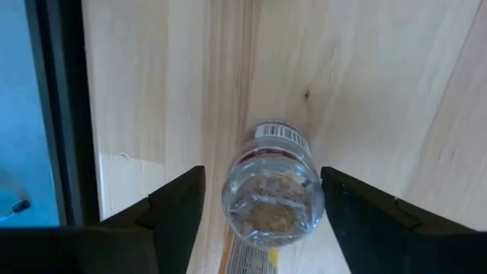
**Question:** Would the gripper's fingertips pass the barcode label at (268,129) on a forward move of 0.04 meters? Answer yes or no.
**Answer:** Yes

**Question:** The barcode label at (268,129) doesn't move. Which direction in the frame, up or down, does the small jar at (272,197) have to travel to reach it?
**Answer:** up

